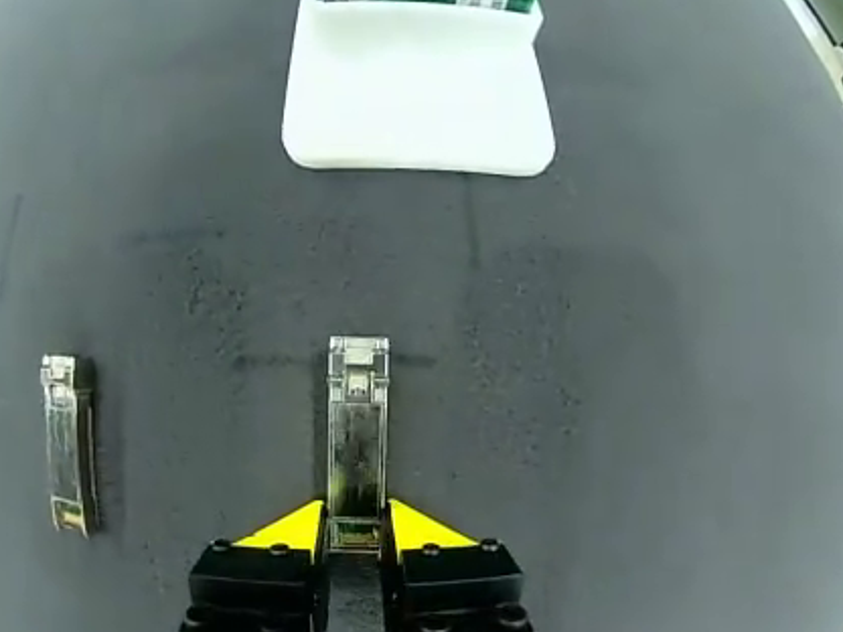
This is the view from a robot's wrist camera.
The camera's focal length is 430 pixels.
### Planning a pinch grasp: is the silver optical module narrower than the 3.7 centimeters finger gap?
Yep.

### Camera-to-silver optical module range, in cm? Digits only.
10.6

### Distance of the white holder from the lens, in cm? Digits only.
11.1

